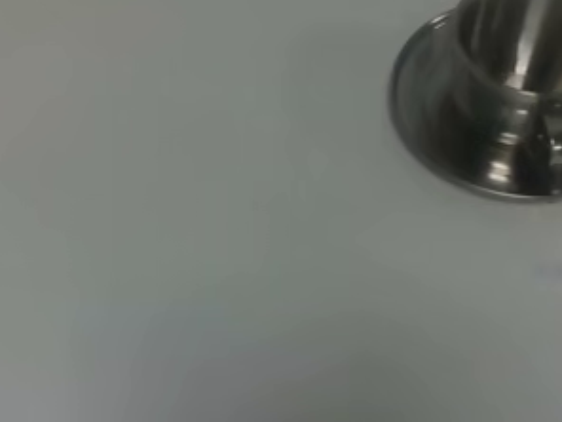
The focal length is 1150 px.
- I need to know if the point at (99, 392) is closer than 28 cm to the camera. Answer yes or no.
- No.
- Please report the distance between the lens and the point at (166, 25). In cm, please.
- 48 cm.
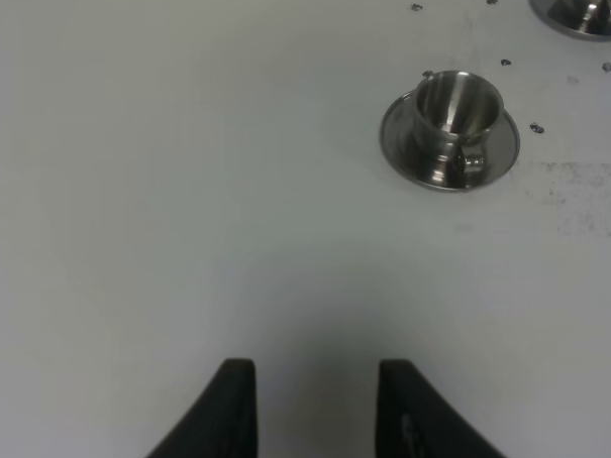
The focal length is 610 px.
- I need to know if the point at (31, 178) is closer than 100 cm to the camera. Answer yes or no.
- Yes.
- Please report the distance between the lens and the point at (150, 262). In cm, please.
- 39 cm.
